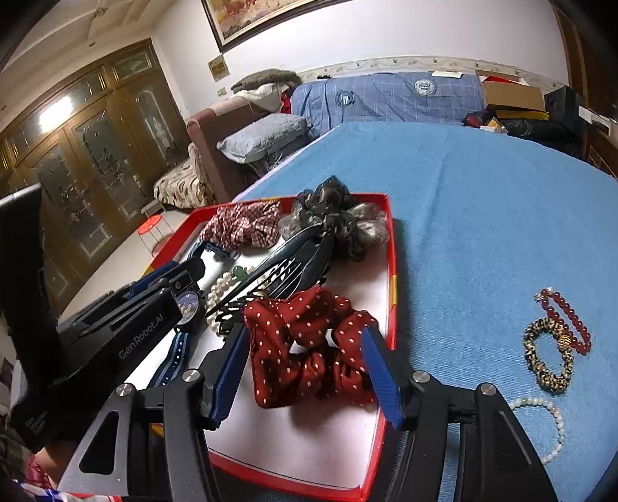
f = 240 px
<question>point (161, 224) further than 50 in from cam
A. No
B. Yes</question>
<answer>B</answer>
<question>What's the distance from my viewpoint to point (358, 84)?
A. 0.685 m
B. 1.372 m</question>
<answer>B</answer>
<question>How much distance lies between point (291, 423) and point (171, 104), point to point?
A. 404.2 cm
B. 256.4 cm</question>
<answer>A</answer>
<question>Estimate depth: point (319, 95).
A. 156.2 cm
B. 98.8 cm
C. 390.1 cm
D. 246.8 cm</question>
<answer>A</answer>
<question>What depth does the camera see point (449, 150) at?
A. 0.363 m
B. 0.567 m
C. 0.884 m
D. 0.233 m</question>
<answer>A</answer>
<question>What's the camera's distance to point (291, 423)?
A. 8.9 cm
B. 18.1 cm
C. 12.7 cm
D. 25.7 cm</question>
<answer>C</answer>
